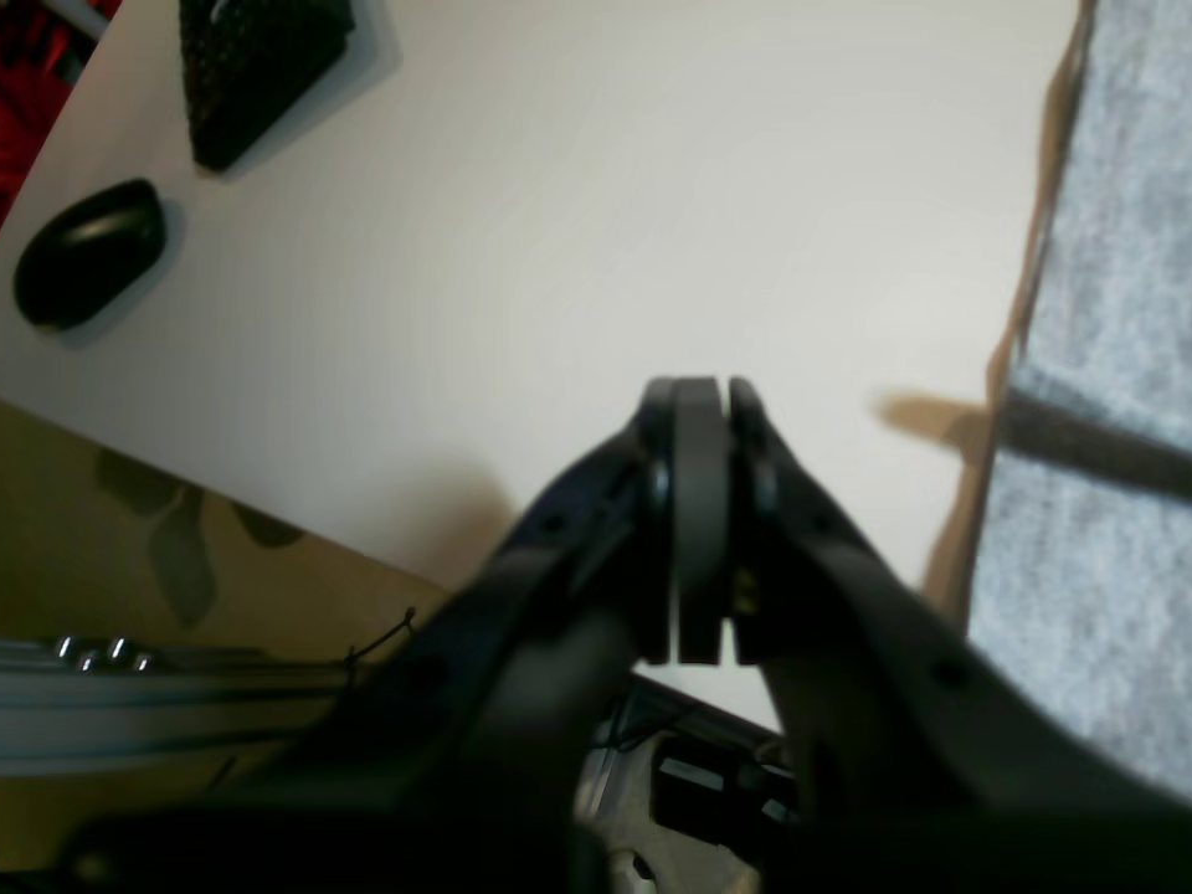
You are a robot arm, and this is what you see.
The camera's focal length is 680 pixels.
4 inches wide hole, the computer mouse at (x=88, y=252) pass or not
Write 1 for yes and 0 for no.
=> 1
Say the depth of the computer mouse at (x=88, y=252). Give it in inches.
=> 16.1
